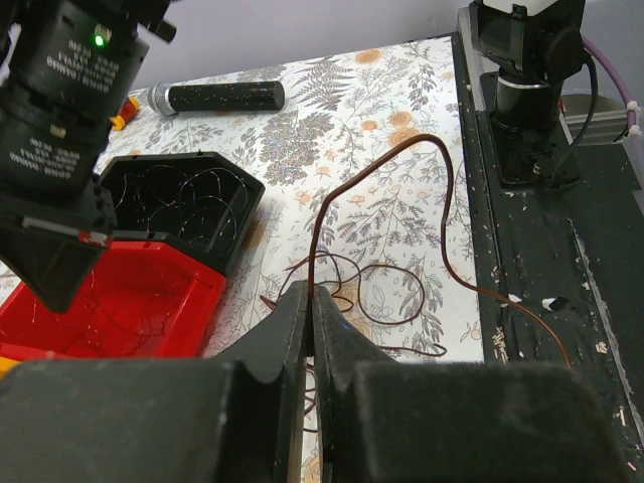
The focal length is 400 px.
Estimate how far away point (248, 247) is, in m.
0.429
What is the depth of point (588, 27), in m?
0.522
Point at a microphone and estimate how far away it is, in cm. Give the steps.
Pixel: (168, 100)
Edges: (216, 84), (217, 111)
Span in pixels = sqrt((217 - 216)^2 + (111 - 84)^2) = 27 px
Physical span: about 3.8 cm
Depth = focal length * physical span / span in pixels = 400 * 3.8 / 27 = 56.3 cm
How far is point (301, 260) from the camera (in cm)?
40.0
